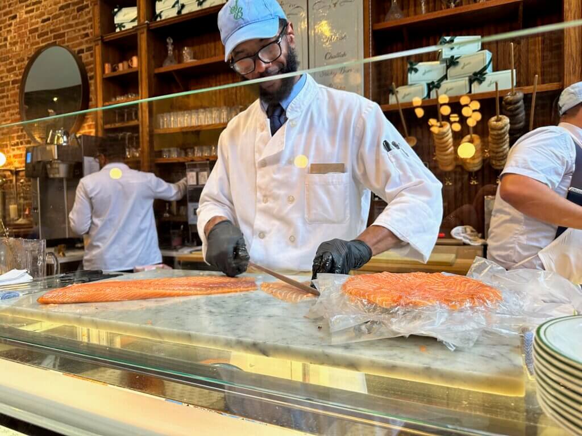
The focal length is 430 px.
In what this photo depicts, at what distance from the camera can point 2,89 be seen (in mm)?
5293

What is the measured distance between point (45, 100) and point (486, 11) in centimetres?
456

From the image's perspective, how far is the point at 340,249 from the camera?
3.60ft

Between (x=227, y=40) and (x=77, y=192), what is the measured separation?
55.9 inches

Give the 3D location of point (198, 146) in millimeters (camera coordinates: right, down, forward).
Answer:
(-332, -259, 1548)

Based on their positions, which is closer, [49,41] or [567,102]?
[567,102]

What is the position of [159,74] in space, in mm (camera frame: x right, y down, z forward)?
(-1251, -1364, 4090)

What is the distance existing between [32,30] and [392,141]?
5.44 metres

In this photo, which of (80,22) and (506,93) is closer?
(506,93)

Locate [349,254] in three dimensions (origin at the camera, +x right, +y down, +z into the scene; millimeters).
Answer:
(149, 93, 1104)

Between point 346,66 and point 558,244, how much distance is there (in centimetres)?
66

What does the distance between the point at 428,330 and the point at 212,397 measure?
349mm

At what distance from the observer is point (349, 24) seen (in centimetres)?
309

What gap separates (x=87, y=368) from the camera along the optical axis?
814 mm

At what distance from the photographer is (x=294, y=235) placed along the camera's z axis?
1.40 meters

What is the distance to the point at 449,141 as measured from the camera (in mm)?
1074

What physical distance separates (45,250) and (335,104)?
1159mm

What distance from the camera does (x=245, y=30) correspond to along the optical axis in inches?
55.4

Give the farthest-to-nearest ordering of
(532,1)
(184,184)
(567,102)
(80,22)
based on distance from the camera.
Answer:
(80,22) → (532,1) → (184,184) → (567,102)

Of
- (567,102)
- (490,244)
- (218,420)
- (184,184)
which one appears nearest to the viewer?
(218,420)

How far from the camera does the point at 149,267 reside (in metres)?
1.80

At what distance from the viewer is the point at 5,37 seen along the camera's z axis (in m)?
5.31

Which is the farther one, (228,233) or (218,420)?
(228,233)
